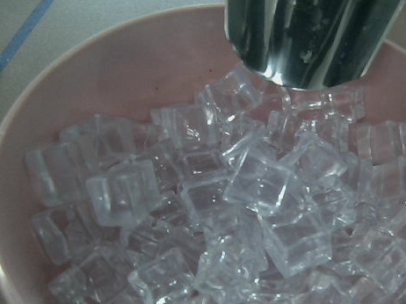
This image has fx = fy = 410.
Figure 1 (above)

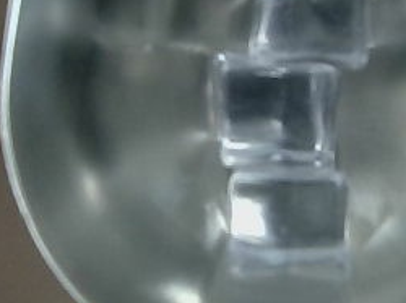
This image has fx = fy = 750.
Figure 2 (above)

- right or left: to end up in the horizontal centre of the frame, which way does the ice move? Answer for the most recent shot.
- left
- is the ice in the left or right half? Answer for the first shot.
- left
